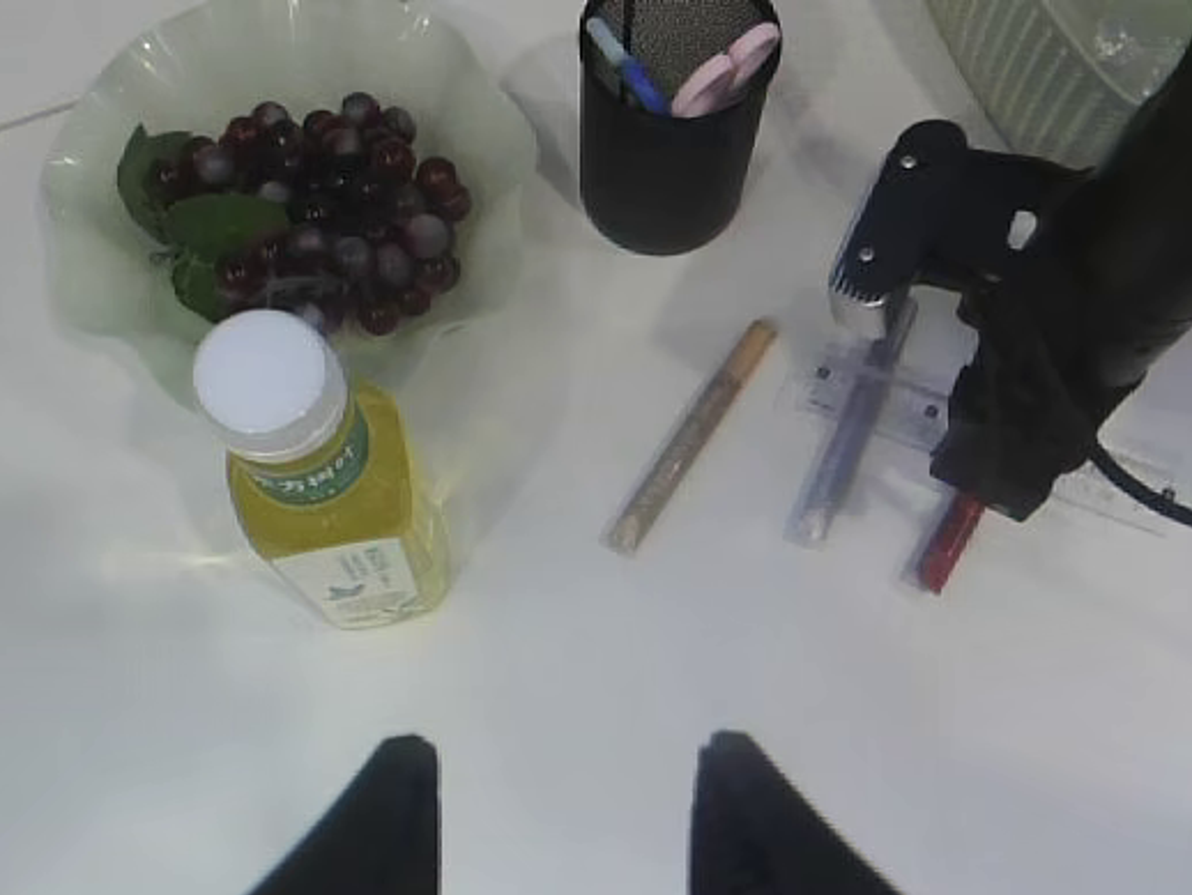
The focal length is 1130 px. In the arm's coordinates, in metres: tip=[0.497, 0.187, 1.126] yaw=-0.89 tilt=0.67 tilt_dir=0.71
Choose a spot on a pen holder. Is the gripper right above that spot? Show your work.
Pen holder: pixel (663, 178)
Going straight down, the gripper lands at: (568, 855)
Offset right in the picture ≈ 0.040 m
Offset up in the picture ≈ 0.279 m
Picture right, in the arm's axes = (cos(yaw), sin(yaw)) = (cos(-0.89), sin(-0.89)) = (0.629, -0.777)
Picture up, in the arm's axes = (-sin(yaw), cos(yaw)) = (0.777, 0.629)
Move = offset right × picture right + offset up × picture up = 0.040 × (0.629, -0.777) + 0.279 × (0.777, 0.629) = (0.242, 0.144) m
Target = tip + move = (0.497, 0.187) + (0.242, 0.144) = (0.739, 0.331) m
Length of the move = √(0.242² + 0.144²) = 0.282 m
Lined up (within 0.02 m)? 0.282 ≥ 0.02, so no
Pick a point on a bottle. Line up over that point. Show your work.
Bottle: pixel (330, 505)
Going straight down, the gripper lands at: (568, 855)
Offset right in the picture ≈ -0.076 m
Offset up in the picture ≈ 0.105 m
Picture right, in the arm's axes = (cos(yaw), sin(yaw)) = (cos(-0.89), sin(-0.89)) = (0.629, -0.777)
Picture up, in the arm's axes = (-sin(yaw), cos(yaw)) = (0.777, 0.629)
Move = offset right × picture right + offset up × picture up = -0.076 × (0.629, -0.777) + 0.105 × (0.777, 0.629) = (0.034, 0.125) m
Target = tip + move = (0.497, 0.187) + (0.034, 0.125) = (0.531, 0.312) m
Length of the move = √(0.034² + 0.125²) = 0.130 m
Lined up to begin with (within 0.02 m)? 0.130 ≥ 0.02, so no
